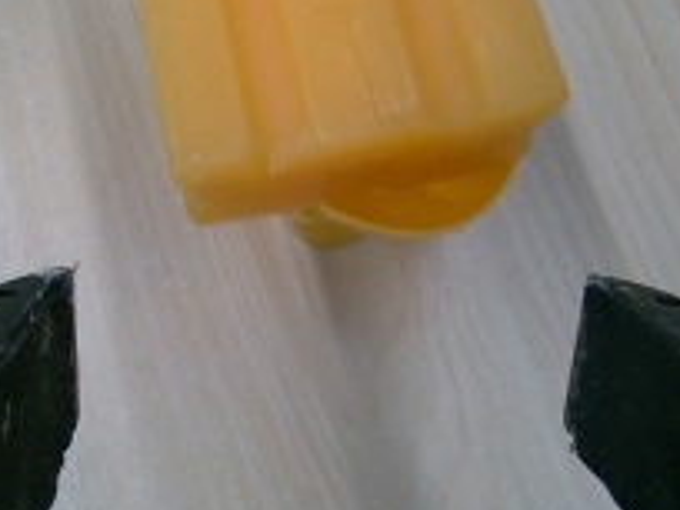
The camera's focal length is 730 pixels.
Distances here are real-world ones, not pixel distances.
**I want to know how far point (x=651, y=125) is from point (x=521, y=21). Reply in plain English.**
The vector from point (x=651, y=125) to point (x=521, y=21) has a length of 11.0 centimetres.

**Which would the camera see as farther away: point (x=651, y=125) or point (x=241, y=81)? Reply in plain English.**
Of point (x=651, y=125) and point (x=241, y=81), the more distant from the viewpoint is point (x=651, y=125).

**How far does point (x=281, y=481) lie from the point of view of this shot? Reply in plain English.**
In camera coordinates, point (x=281, y=481) has a depth of 19.0 centimetres.

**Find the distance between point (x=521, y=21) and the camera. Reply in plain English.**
In this image, the depth of point (x=521, y=21) is roughly 13.4 centimetres.

